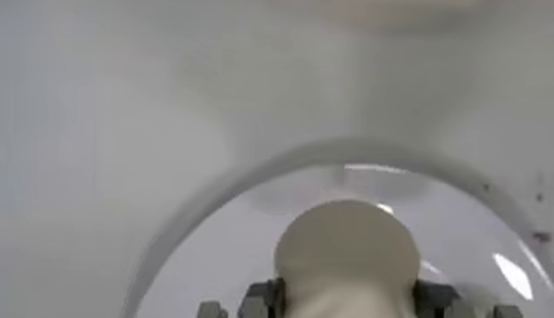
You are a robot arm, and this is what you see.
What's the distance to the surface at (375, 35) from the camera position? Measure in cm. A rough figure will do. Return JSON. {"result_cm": 39}
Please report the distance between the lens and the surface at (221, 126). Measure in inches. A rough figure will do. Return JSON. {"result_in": 15}
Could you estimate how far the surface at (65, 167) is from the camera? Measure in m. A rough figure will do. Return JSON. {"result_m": 0.38}
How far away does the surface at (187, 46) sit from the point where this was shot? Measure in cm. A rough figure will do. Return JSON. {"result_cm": 39}
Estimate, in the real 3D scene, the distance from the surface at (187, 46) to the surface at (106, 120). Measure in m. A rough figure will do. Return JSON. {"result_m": 0.08}
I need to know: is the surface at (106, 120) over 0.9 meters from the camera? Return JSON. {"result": false}
